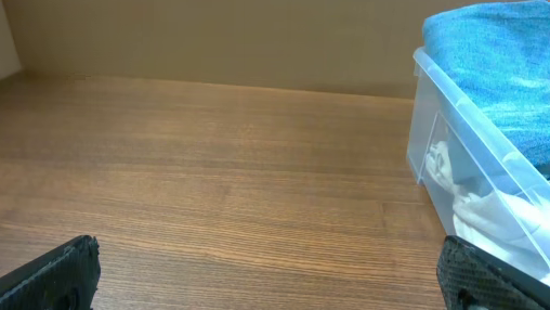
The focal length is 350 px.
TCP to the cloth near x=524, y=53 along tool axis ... 28.0 centimeters
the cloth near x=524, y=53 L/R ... right
